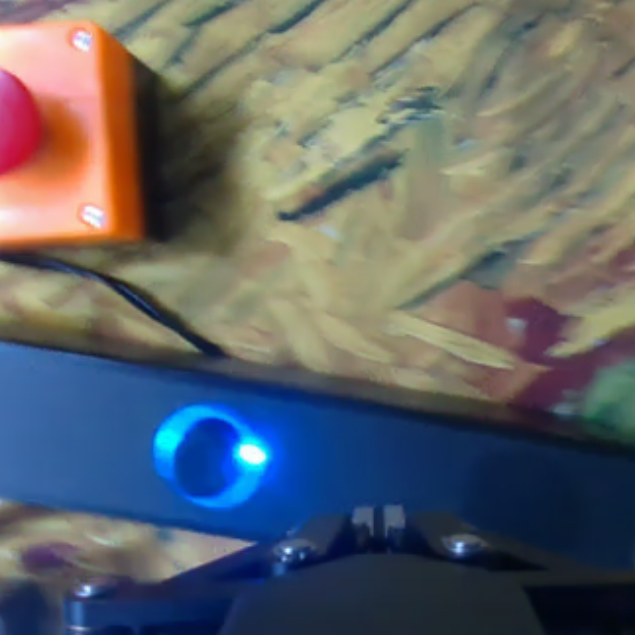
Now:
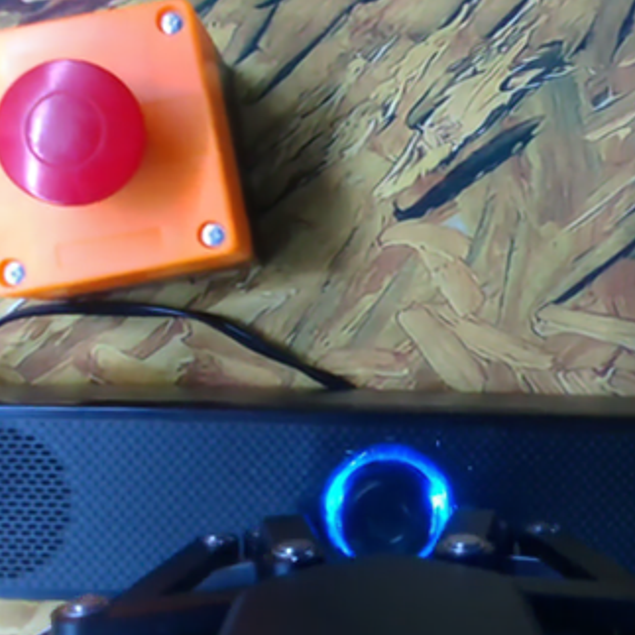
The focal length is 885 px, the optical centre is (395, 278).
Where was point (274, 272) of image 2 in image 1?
[170, 250]
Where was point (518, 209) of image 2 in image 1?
[379, 225]
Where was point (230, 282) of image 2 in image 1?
[131, 254]
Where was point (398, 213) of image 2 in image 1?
[279, 214]
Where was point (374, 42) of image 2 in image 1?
[275, 67]
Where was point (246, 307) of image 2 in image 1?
[143, 276]
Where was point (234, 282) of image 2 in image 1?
[134, 254]
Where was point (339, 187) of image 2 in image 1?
[234, 186]
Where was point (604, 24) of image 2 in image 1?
[472, 78]
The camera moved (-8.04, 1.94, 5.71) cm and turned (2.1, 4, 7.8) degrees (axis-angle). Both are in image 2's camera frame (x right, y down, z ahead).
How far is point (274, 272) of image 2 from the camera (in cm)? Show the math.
Same point in image 1: (170, 250)
Lens distortion: small
Without the rotation = (170, 250) rotated by (-2.1, -4, -7.8) degrees = (104, 318)
Disparity in x = 104 - 274 = -170 px
Pixels from centre = 104 - 395 = -291 px
Depth = (focal length * move right - pixels from centre * move ahead) / disparity = (885 * (-8.04) - (-291) * 5.71) / (-170) = (-7115.4 - (-1661.61)) / (-170) = -5453.79 / (-170) = 32.1 cm
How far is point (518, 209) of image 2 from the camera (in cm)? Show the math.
Same point in image 1: (379, 225)
Lens distortion: small
Without the rotation = (379, 225) rotated by (-2.1, -4, -7.8) degrees = (312, 264)
Disparity in x = 312 - 518 = -206 px
Pixels from centre = 312 - 395 = -83 px
Depth = (focal length * move right - pixels from centre * move ahead) / disparity = (885 * (-8.04) - (-83) * 5.71) / (-206) = (-7115.4 - (-473.93)) / (-206) = -6641.47 / (-206) = 32.2 cm
